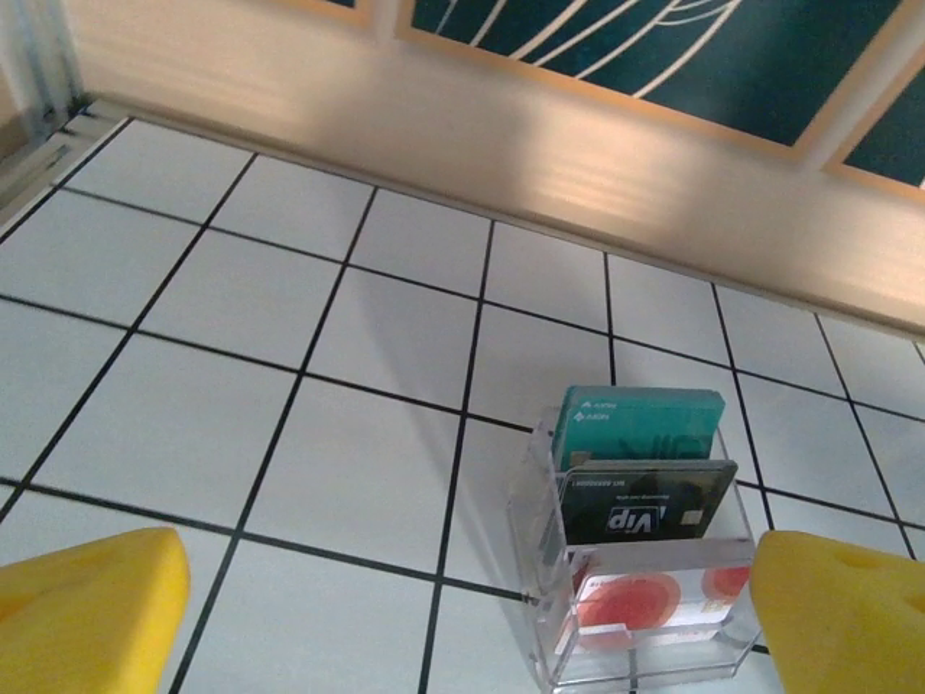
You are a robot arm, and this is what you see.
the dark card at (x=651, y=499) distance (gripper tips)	20.7 cm
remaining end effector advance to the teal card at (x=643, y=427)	16.9 cm
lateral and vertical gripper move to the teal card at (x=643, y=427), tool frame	right 8.9 cm and down 8.8 cm
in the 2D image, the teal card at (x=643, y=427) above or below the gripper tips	above
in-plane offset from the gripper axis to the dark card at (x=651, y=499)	right 9.0 cm and down 11.5 cm
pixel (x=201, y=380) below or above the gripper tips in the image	above
